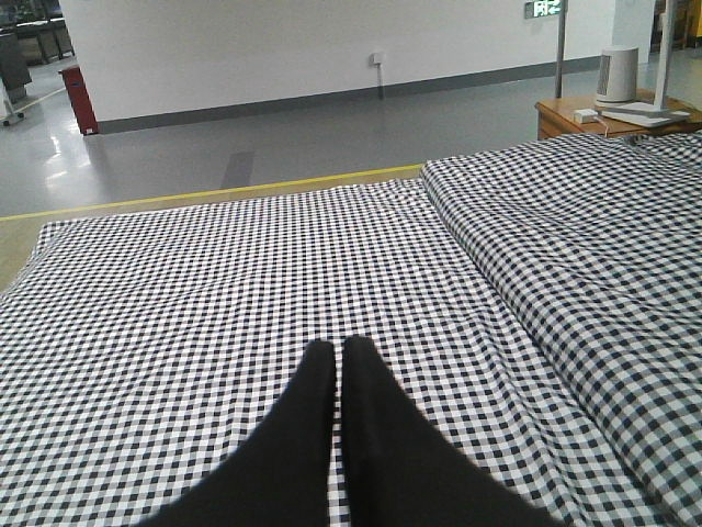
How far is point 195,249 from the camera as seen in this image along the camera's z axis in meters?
1.25

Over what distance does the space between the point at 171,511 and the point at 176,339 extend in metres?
0.92

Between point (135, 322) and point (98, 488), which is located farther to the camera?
point (135, 322)

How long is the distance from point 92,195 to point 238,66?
173.0 cm

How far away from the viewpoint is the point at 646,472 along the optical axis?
556mm

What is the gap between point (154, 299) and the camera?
3.500 feet

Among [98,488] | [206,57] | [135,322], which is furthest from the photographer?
[206,57]

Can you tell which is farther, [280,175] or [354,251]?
[280,175]

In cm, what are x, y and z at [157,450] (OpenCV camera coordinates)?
(-23.1, 27.0, 70.8)

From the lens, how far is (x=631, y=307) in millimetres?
735

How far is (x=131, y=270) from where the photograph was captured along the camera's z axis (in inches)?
46.94

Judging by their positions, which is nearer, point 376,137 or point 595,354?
point 595,354

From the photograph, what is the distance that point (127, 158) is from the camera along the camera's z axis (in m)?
3.85

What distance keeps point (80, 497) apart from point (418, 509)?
0.73 m

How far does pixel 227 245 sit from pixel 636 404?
0.89m

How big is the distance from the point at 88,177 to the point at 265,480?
3898mm

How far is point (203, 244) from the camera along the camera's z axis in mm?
1271

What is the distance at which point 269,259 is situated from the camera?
3.792 feet

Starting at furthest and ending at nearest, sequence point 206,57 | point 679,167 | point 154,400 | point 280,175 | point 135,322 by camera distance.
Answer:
point 206,57
point 280,175
point 679,167
point 135,322
point 154,400

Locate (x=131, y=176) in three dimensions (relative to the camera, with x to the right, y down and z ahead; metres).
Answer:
(-1.314, -0.417, 3.490)

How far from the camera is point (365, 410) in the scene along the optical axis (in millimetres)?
86

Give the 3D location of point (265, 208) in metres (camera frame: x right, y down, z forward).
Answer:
(-0.187, -0.088, 1.431)

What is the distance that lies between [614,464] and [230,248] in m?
0.86
